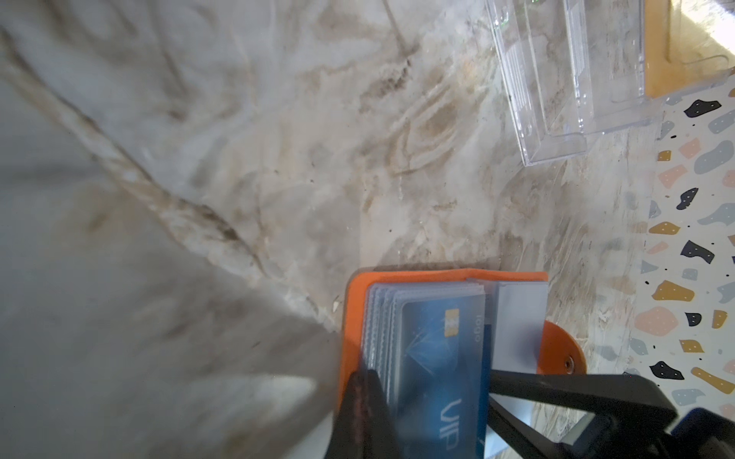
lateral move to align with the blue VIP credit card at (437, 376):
right: 3.2 cm
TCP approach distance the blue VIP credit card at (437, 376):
1.0 cm
